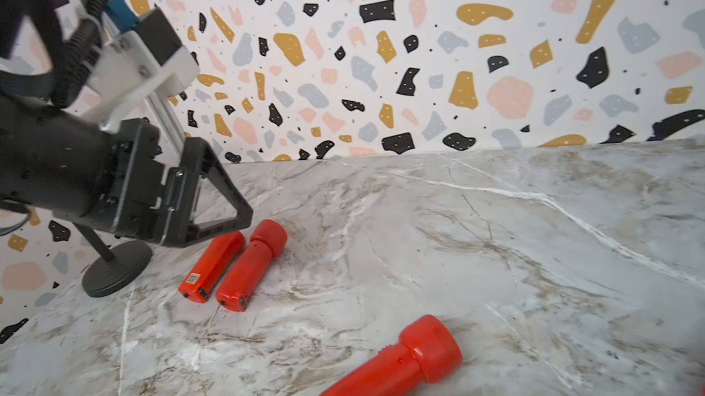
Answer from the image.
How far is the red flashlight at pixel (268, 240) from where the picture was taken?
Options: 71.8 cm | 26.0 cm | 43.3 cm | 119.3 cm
43.3 cm
